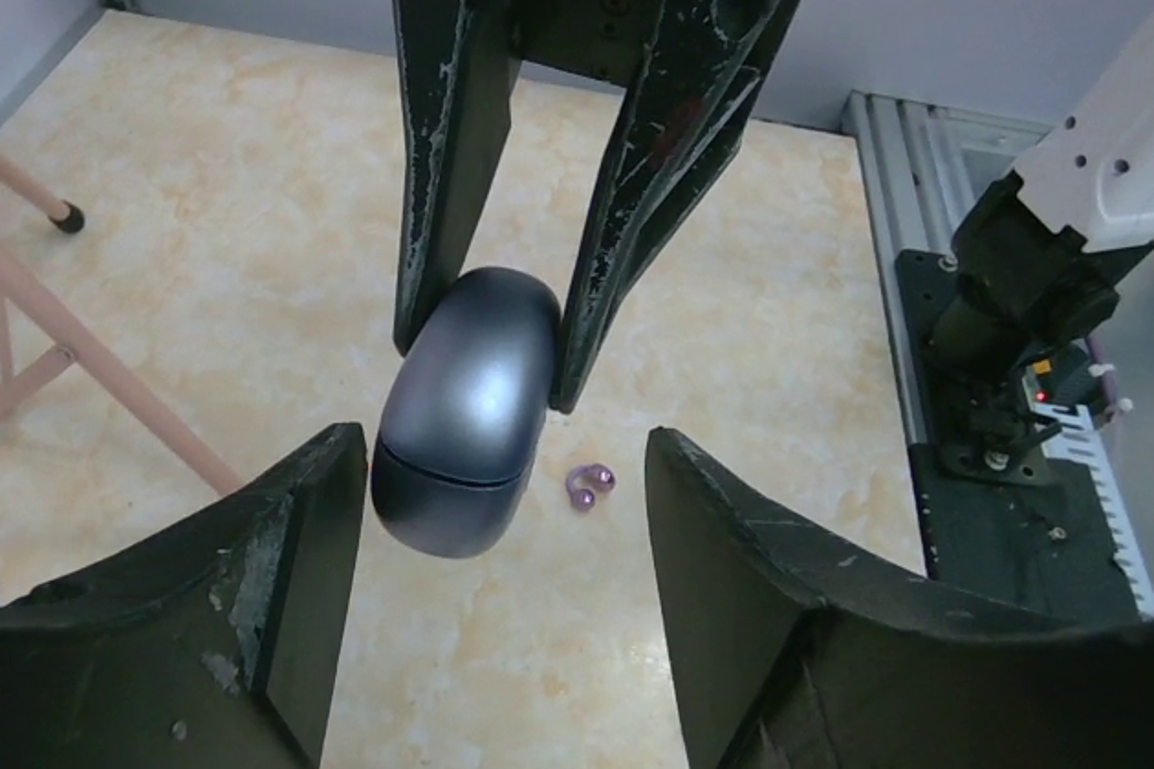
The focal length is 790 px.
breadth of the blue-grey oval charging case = 2.7 centimeters.
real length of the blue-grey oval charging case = 5.4 centimeters.
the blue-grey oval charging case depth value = 13.0 centimeters.
